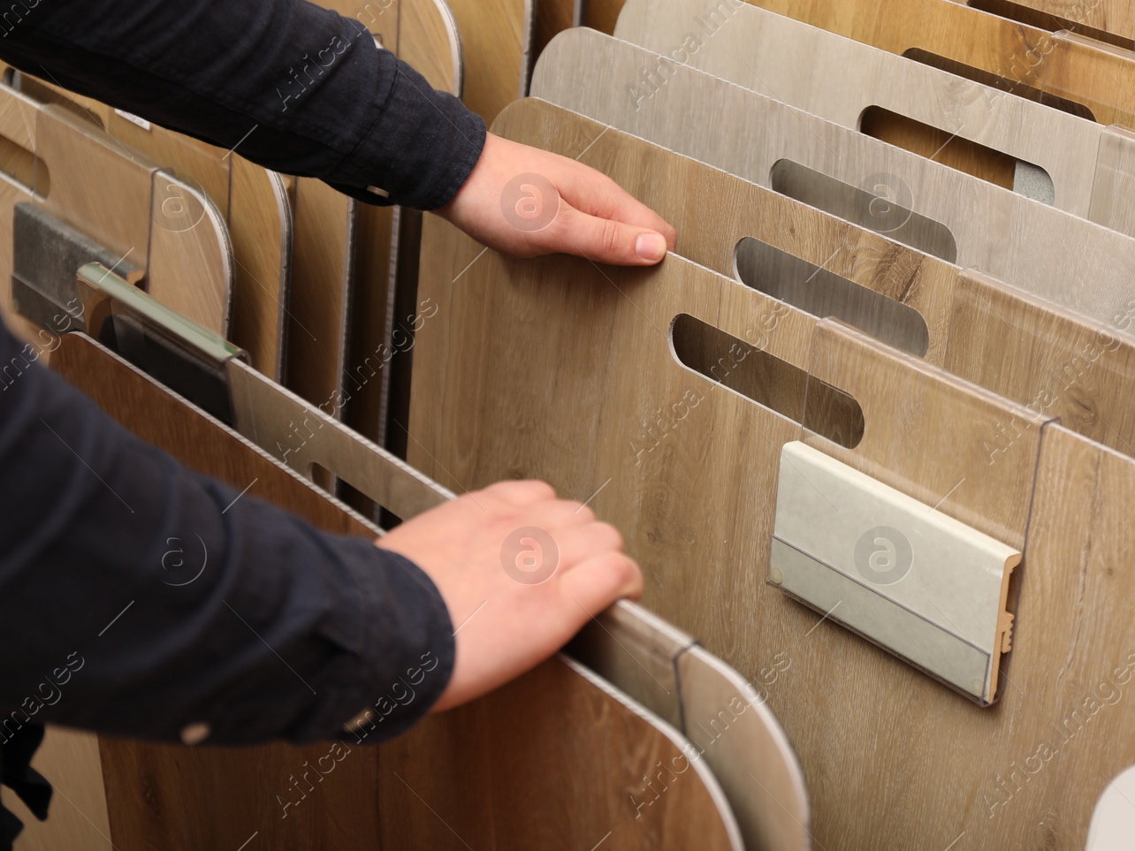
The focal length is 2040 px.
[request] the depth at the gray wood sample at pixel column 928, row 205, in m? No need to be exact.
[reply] about 0.92 meters
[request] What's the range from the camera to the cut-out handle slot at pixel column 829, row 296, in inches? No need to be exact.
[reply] about 37 inches
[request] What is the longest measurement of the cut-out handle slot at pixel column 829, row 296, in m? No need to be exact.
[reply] about 0.10 meters
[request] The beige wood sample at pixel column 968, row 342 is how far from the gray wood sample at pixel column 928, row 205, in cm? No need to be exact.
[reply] about 8 centimeters
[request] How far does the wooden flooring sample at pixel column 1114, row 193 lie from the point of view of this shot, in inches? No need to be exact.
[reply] about 35 inches
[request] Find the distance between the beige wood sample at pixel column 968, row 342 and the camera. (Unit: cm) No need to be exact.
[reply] about 87 centimeters
